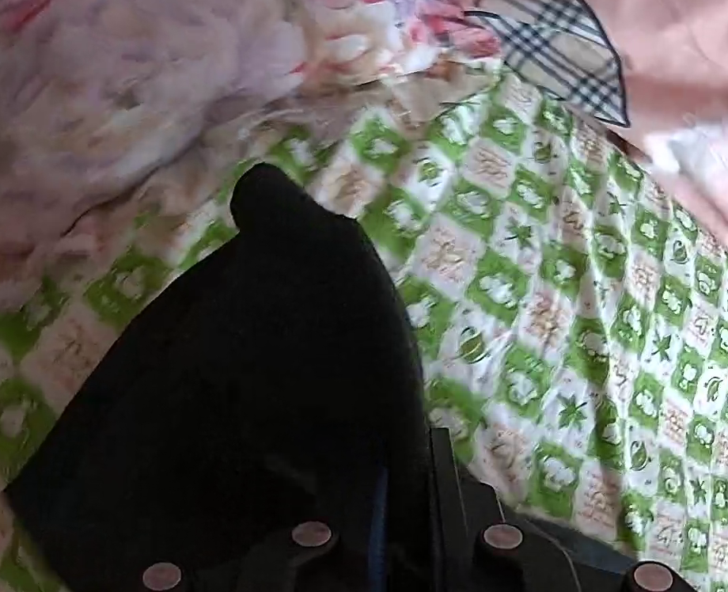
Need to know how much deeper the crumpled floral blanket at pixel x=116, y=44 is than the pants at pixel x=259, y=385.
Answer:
0.077 m behind.
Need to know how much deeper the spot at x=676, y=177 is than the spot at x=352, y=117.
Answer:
0.062 m behind.
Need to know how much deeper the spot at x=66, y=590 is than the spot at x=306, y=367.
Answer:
0.032 m behind.
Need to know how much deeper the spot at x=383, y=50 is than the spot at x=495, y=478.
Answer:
0.075 m behind.
